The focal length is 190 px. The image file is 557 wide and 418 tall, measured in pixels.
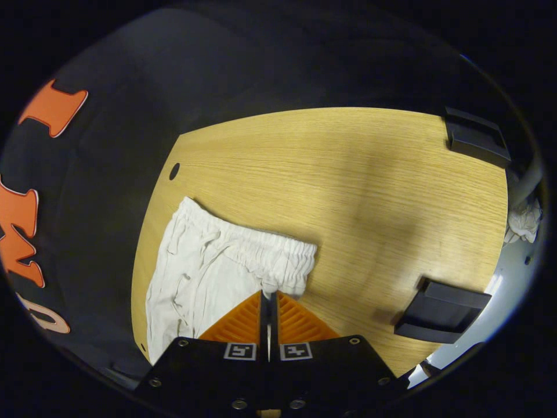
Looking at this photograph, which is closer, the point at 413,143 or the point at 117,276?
the point at 413,143

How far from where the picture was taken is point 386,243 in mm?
142

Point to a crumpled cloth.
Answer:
(523, 224)

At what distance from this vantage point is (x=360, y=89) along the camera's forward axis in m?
0.472

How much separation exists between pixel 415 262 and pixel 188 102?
0.713 meters

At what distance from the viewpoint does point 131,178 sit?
17.37 inches

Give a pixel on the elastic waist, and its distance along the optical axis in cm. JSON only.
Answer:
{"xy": [264, 249], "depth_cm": 19.2}

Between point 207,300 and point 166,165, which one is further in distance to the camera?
point 166,165

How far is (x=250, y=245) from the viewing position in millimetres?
205

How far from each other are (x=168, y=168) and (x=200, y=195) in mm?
272

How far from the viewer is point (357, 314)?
0.132 m

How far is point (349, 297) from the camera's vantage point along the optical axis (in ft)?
0.467

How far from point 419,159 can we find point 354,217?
0.328ft

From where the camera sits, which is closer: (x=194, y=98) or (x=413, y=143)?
(x=413, y=143)

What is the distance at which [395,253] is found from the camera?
134mm

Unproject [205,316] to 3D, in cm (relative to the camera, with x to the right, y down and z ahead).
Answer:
(-9.8, 16.9, 20.2)

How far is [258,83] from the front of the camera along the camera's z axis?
1.628 feet

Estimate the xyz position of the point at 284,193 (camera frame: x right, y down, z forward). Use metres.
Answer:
(0.007, -0.021, 0.222)

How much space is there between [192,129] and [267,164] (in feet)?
1.564
